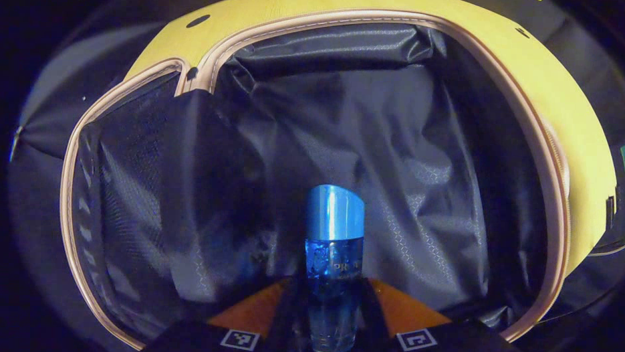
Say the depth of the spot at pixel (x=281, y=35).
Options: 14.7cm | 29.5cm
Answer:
14.7cm
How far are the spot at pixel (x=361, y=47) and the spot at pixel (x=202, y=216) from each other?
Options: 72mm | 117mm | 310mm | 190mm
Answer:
190mm
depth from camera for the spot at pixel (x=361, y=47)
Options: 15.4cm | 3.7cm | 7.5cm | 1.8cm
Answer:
15.4cm
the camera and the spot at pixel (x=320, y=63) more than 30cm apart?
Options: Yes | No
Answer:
No
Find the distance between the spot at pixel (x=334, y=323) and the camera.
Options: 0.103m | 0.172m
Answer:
0.103m
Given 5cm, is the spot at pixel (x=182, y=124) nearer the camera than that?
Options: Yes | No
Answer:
No
